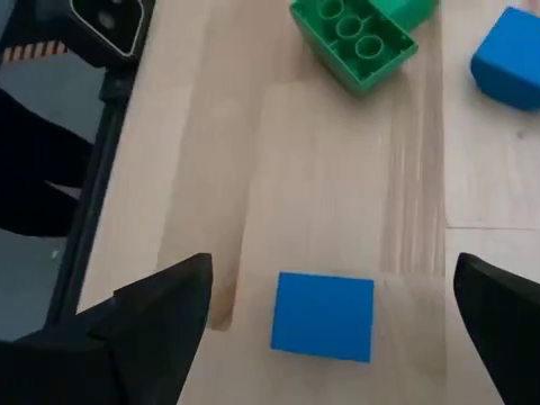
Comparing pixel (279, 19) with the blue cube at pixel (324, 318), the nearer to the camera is the blue cube at pixel (324, 318).
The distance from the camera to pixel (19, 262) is 46.2 inches.
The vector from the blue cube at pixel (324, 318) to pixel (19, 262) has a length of 51.4 inches.
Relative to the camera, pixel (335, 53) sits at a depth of 6.8 inches.
